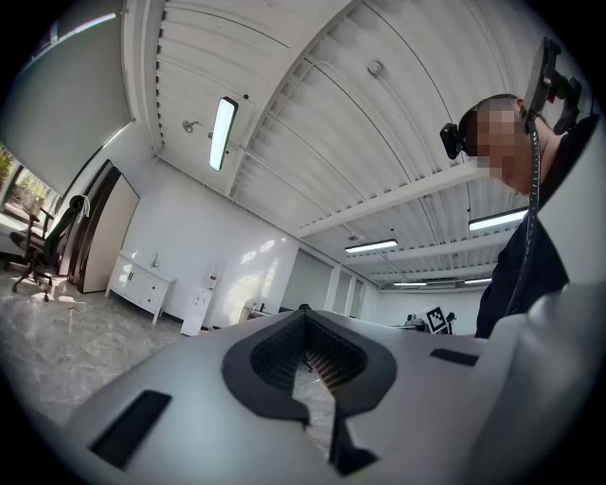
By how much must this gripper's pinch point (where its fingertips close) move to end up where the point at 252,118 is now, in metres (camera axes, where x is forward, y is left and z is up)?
(1.136, 0.577, 1.431)

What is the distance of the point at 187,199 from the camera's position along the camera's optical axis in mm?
2498

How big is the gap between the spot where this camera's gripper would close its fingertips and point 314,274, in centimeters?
432.5

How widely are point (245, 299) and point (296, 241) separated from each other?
78.84 inches

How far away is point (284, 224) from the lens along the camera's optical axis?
3.610 m

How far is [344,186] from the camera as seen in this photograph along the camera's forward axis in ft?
6.810

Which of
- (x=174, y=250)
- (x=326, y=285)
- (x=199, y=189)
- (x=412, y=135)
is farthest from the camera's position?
(x=326, y=285)

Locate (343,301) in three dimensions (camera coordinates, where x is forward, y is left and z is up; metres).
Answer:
(4.775, -1.416, -2.123)

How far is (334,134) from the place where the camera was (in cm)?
139.4

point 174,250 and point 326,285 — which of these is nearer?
point 174,250

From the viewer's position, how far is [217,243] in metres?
2.758

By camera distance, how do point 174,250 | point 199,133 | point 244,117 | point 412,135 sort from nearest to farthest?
point 412,135 → point 244,117 → point 199,133 → point 174,250

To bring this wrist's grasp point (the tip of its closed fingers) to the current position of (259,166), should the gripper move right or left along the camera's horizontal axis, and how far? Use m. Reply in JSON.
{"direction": "left", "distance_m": 0.729}

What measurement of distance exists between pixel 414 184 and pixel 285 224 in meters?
2.859

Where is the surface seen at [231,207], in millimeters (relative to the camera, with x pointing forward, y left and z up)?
(3054, 1664, 796)

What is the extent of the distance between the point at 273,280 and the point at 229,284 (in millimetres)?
1017

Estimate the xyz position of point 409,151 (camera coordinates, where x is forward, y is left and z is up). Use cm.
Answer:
(124.9, -121.7, 104.9)

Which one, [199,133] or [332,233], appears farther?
[332,233]

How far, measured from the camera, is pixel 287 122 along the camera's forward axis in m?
1.393

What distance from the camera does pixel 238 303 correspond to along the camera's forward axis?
278.4cm

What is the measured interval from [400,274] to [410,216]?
305.5 cm

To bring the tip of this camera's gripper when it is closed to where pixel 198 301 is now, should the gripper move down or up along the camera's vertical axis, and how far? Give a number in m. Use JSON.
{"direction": "down", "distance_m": 0.960}

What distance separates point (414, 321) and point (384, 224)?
2666 mm

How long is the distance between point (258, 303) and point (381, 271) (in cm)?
443.3

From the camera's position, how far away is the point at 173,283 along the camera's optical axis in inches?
83.26

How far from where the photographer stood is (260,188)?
2.671m
